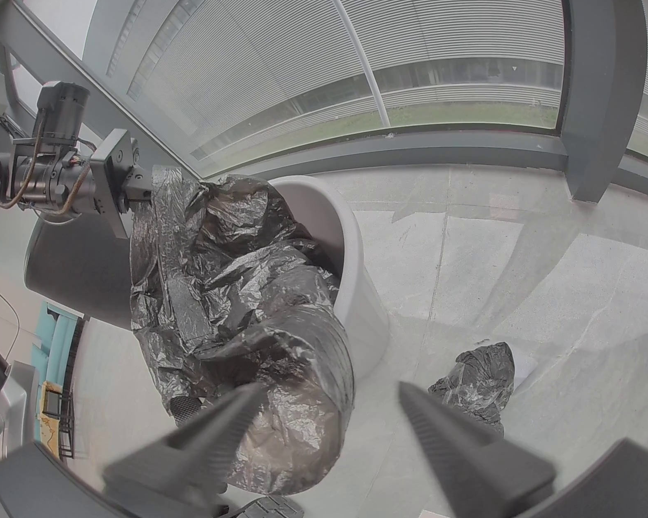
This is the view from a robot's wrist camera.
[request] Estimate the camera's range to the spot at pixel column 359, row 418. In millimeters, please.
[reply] approx. 272 mm
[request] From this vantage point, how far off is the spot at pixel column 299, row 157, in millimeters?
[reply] approx. 624 mm
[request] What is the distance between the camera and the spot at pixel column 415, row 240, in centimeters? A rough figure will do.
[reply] approx. 37 cm
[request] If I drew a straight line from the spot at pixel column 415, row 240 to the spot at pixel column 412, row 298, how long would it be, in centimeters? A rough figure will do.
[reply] approx. 11 cm
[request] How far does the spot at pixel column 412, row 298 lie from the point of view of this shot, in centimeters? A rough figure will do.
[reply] approx. 33 cm
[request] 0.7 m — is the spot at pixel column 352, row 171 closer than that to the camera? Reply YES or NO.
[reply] YES
